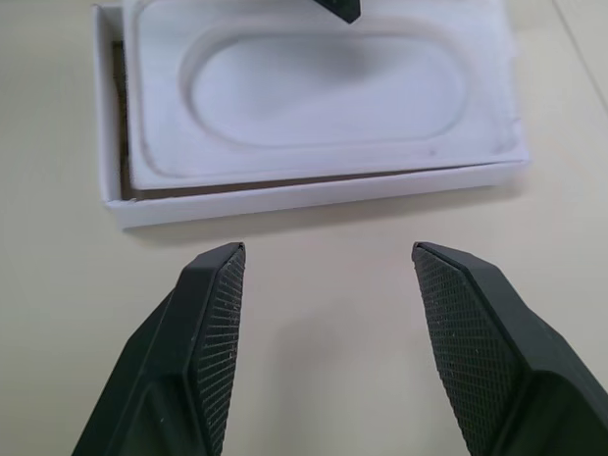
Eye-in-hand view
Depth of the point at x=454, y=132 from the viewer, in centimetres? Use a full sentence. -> The point at x=454, y=132 appears at a camera distance of 17.8cm.
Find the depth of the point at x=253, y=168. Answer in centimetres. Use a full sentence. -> Relative to the camera, the point at x=253, y=168 sits at a depth of 15.2cm.
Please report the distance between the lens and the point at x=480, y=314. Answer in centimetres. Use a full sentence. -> From the lens, the point at x=480, y=314 is about 6.7cm away.
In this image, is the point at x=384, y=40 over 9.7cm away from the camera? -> yes
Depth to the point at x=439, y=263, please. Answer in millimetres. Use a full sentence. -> The depth of the point at x=439, y=263 is 85mm.
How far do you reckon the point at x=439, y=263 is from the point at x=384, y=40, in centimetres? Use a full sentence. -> The segment joining the point at x=439, y=263 and the point at x=384, y=40 has a length of 13.2cm.
